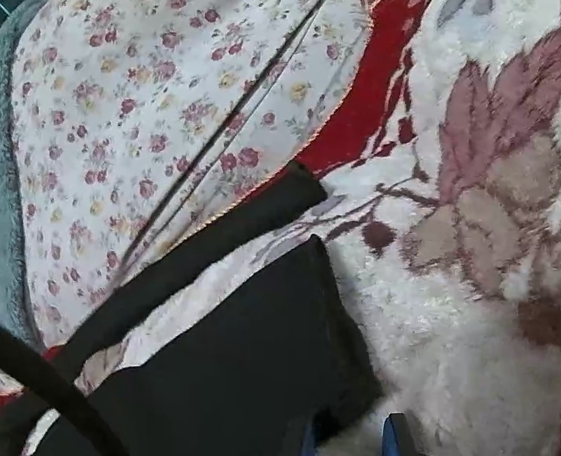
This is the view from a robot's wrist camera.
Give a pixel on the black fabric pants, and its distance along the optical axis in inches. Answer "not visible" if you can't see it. x=238, y=367, 6.0 inches
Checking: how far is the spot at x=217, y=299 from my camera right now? Depth: 9.7 inches.
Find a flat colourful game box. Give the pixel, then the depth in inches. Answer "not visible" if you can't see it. not visible
